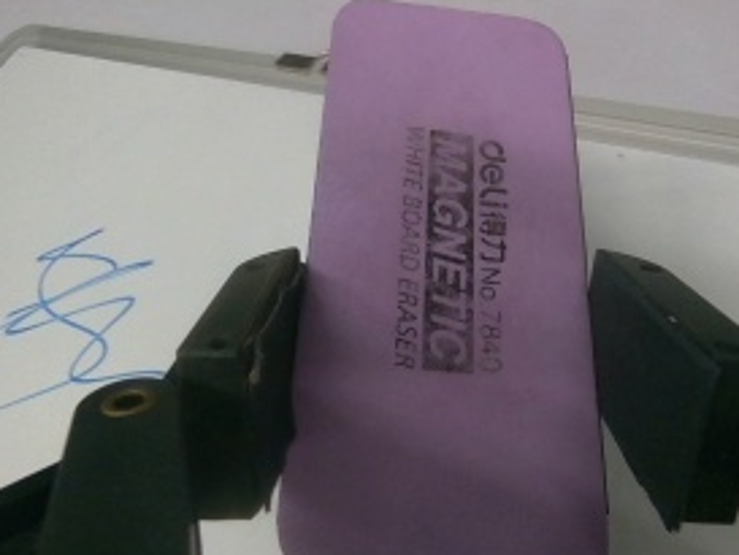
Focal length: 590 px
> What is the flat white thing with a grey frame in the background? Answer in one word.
Whiteboard
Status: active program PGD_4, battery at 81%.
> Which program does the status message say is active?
Program PGD_4
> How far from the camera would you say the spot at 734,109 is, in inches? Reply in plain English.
7.7 inches from the camera.
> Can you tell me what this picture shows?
A gripper with dark jaws is around a purple magnetic eraser in front of a whiteboard with a blue scribble on it.
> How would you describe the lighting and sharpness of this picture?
The lighting is rather dim and the image looks a bit soft and grainy.
